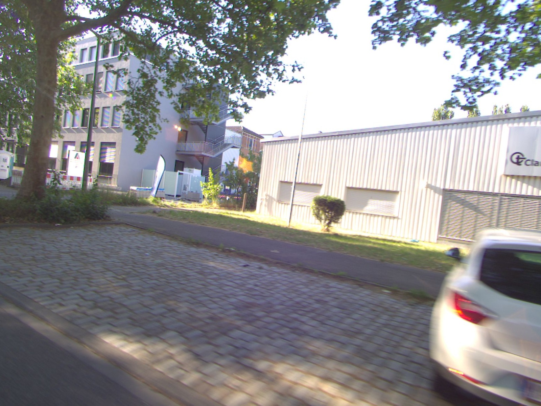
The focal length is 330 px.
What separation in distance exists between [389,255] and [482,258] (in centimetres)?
725

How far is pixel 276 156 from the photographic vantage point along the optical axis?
2142cm

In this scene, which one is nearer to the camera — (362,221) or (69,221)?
(69,221)

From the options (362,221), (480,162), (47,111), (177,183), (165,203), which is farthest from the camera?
(177,183)

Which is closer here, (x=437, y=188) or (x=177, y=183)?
(x=437, y=188)

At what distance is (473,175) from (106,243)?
15.1 meters

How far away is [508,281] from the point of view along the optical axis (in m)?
2.29

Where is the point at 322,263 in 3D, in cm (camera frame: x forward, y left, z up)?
(759, -119, -134)

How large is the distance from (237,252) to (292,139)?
13.9 m

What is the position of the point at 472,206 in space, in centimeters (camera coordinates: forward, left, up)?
(1492, -941, -15)

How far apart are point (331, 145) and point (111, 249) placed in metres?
14.3

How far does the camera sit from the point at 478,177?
14.8m

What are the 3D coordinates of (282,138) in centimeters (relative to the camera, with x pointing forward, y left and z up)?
(2115, -80, 392)

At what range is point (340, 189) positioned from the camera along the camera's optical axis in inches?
739

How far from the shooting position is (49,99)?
951cm

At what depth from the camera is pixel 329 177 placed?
62.9ft

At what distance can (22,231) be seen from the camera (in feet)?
26.6

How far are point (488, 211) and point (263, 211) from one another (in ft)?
41.3

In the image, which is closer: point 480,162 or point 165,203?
point 480,162

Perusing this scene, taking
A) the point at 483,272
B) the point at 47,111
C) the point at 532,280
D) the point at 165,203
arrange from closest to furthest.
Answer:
the point at 532,280, the point at 483,272, the point at 47,111, the point at 165,203

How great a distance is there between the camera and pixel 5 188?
21.3 meters

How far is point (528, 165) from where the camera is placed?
540 inches

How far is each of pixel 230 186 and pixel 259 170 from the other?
8.88ft
